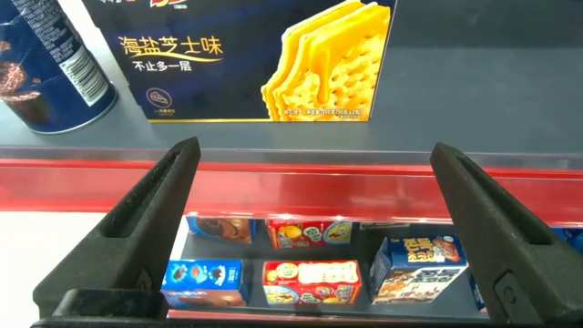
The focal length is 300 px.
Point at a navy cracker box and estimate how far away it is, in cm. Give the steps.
Position in the image: (228, 60)
Edges: (117, 61), (382, 61)
Apparent size = 382 - 117 = 265 px
Real size: about 16.5 cm
Distance = focal length * real size / apparent size = 300 * 16.5 / 265 = 18.7 cm
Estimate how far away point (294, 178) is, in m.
0.20
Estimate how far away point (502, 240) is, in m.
0.08
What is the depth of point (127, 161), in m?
0.21
